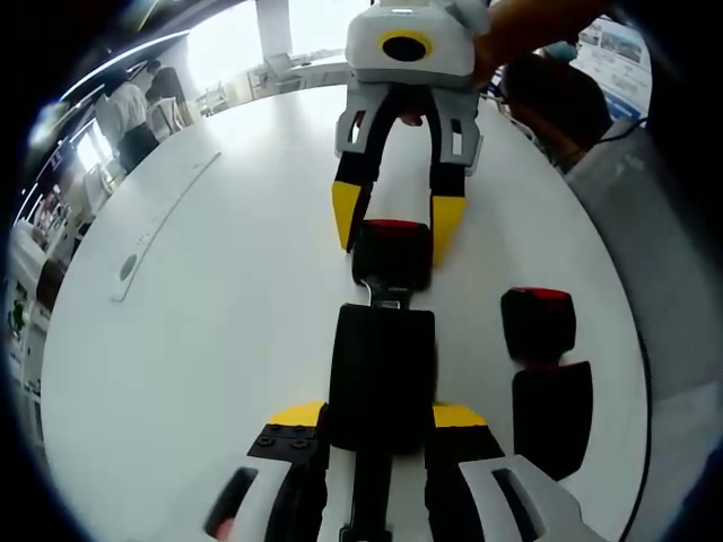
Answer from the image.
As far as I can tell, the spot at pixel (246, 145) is 11.9 inches from the camera.
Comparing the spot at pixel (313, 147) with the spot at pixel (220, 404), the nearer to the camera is the spot at pixel (220, 404).
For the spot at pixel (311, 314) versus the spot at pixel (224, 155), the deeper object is the spot at pixel (224, 155).
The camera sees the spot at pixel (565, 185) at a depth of 9.6 inches.
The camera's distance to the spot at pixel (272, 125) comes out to 13.4 inches.
